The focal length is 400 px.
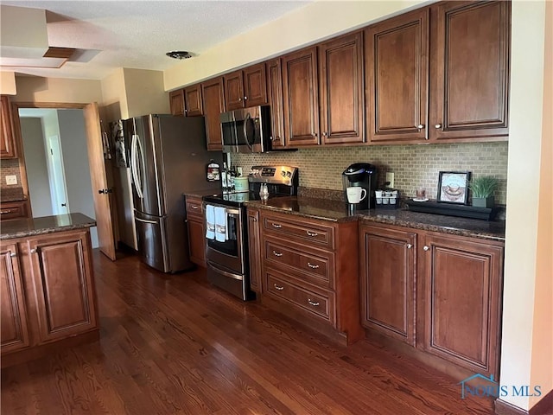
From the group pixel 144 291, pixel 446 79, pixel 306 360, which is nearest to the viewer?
pixel 446 79

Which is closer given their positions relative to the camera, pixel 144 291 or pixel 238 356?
pixel 238 356

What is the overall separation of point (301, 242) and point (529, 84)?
5.54 feet

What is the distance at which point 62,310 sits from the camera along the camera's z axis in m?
2.78

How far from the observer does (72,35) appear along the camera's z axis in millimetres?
3264

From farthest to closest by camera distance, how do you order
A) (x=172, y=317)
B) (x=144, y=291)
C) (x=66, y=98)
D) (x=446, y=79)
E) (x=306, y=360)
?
(x=66, y=98)
(x=144, y=291)
(x=172, y=317)
(x=306, y=360)
(x=446, y=79)

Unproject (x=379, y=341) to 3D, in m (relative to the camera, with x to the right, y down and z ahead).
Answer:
(0.71, 0.92, 2.74)

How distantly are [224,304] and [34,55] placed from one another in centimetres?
244

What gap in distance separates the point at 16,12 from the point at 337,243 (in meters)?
2.61

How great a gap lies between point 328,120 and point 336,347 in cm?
162

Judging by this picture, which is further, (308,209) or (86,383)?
(308,209)

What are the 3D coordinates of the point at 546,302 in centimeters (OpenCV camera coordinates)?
(129, 45, 191)

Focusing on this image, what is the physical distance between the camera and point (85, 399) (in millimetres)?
2273

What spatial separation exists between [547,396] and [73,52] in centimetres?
449

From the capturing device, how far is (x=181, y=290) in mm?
3963

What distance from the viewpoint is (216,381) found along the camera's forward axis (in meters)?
2.39

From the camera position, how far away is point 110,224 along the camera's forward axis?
16.6 ft

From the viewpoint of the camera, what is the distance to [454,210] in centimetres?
242

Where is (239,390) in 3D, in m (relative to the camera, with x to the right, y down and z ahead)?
(-0.21, 1.05, 2.30)

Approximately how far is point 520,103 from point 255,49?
227 cm

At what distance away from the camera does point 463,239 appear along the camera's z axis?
2066 millimetres

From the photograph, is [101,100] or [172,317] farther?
[101,100]

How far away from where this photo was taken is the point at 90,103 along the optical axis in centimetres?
499
